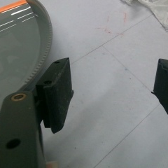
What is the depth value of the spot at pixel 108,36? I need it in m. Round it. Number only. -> 0.19
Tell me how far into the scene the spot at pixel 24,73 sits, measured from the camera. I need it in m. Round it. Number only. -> 0.17
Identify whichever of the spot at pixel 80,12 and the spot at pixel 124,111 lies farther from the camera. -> spot at pixel 80,12
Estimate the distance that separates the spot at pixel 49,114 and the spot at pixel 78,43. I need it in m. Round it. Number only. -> 0.12
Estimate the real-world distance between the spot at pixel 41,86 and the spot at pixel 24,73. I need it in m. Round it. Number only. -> 0.10
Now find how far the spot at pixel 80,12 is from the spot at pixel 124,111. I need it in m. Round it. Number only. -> 0.15
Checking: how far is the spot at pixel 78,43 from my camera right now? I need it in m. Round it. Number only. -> 0.18
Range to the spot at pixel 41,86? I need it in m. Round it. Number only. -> 0.08
